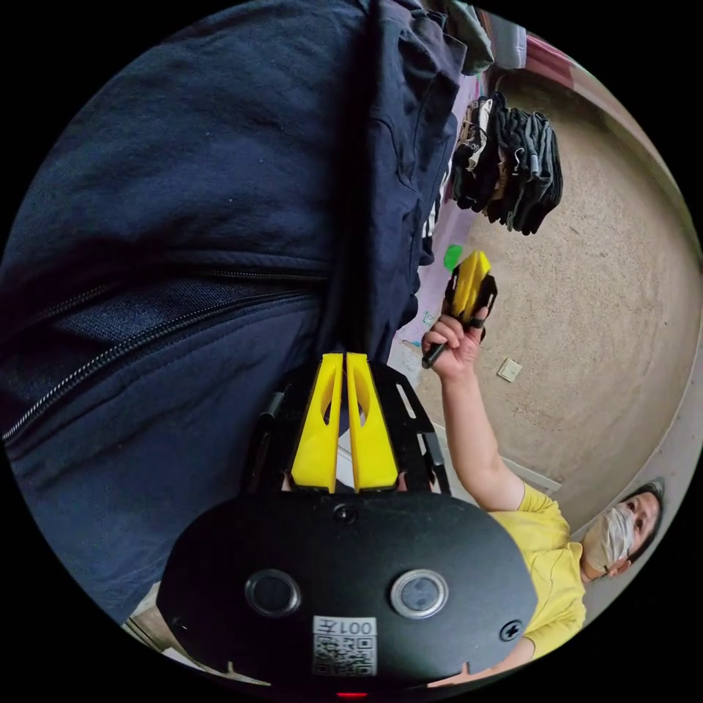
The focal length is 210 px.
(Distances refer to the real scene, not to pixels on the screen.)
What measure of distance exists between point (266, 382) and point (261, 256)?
7.4 cm

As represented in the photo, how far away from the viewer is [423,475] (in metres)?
0.062

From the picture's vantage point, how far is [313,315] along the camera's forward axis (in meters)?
0.154

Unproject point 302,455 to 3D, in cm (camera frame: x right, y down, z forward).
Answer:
(-1.9, 3.5, 6.8)

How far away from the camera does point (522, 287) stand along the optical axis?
2.421 feet

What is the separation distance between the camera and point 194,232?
2.00 inches

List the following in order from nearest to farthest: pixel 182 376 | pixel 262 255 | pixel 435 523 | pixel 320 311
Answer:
pixel 435 523, pixel 182 376, pixel 262 255, pixel 320 311

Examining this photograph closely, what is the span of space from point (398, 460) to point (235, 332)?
3.49 inches

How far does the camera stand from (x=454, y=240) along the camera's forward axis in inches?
30.69

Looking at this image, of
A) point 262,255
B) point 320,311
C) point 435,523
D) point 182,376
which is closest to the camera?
point 435,523

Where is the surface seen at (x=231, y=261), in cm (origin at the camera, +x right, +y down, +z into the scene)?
(-5.4, -4.2, 7.4)

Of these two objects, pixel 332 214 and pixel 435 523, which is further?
pixel 332 214

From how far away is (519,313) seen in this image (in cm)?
78.7

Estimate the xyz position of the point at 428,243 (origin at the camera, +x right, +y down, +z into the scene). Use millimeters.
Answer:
(126, -200, 317)

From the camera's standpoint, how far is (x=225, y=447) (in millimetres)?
100

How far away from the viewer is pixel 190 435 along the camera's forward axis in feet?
0.252

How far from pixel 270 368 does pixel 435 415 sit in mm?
1255

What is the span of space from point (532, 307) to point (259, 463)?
3.736ft

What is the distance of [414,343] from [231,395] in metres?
1.048

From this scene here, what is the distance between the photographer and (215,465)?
0.314 feet

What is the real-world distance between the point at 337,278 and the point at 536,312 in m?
1.076

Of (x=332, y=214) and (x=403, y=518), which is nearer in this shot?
(x=403, y=518)

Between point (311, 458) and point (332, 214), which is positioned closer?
point (311, 458)
